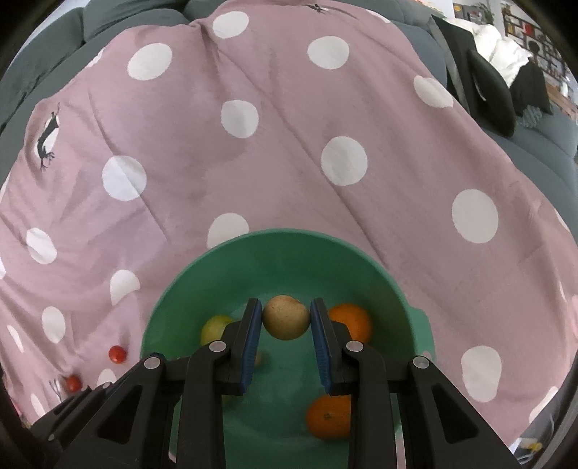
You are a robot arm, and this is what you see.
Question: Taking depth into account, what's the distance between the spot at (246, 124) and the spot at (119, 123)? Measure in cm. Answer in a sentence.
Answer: distance from the spot at (246, 124) to the spot at (119, 123) is roughly 19.4 centimeters

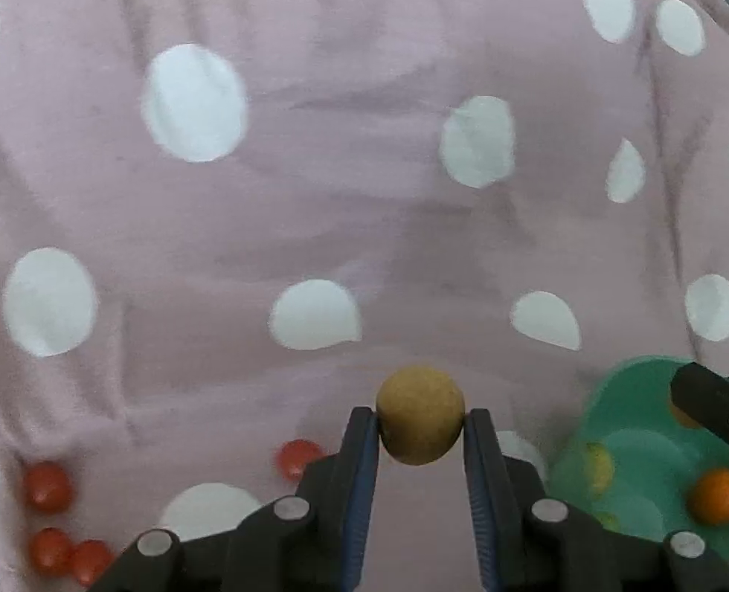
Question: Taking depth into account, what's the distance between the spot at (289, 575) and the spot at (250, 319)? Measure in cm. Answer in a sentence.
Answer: distance from the spot at (289, 575) to the spot at (250, 319) is roughly 26.9 centimeters

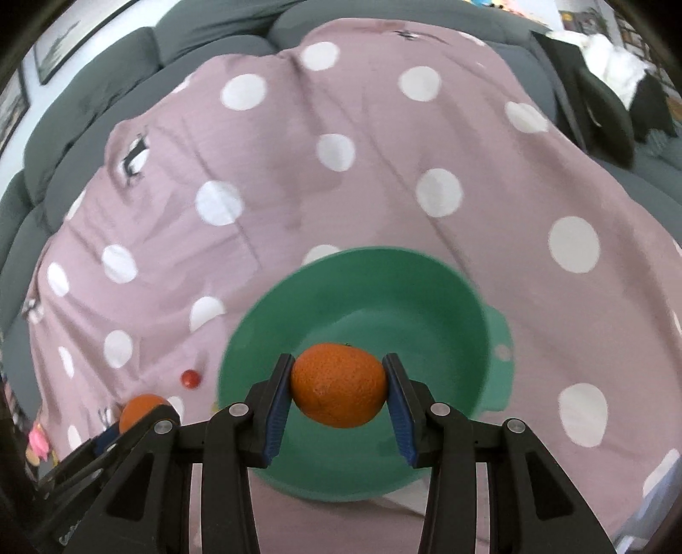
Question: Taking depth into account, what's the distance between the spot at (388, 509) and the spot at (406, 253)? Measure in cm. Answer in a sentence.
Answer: distance from the spot at (388, 509) to the spot at (406, 253) is roughly 20.6 centimeters

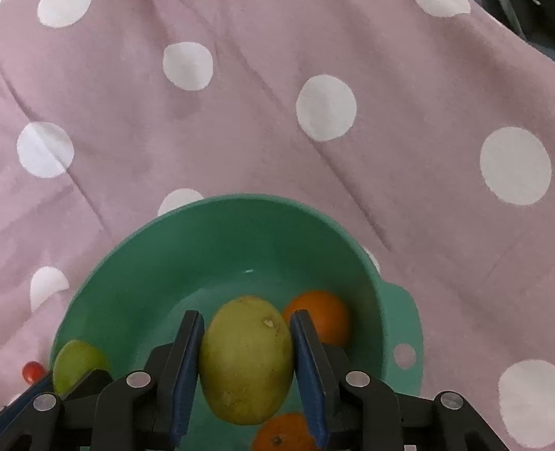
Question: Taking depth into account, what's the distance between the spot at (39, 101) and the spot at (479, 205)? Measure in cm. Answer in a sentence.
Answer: distance from the spot at (39, 101) to the spot at (479, 205) is roughly 44.0 centimeters

